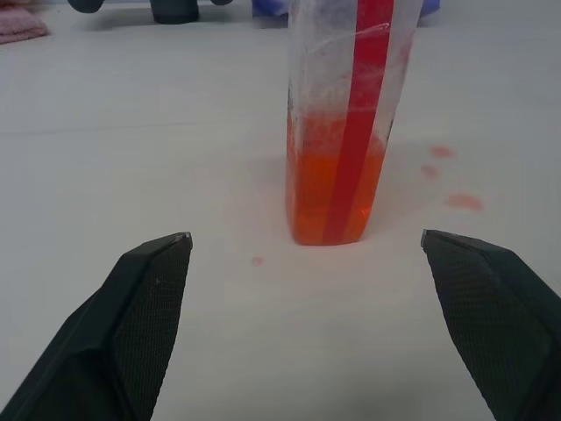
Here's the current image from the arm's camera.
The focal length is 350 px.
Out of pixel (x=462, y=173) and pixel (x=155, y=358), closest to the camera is pixel (x=155, y=358).
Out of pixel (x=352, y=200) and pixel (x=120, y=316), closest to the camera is pixel (x=120, y=316).
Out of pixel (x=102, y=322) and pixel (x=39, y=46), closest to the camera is pixel (x=102, y=322).
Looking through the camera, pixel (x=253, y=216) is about 0.21 m away.
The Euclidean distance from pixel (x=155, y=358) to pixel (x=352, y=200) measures 0.12 m.
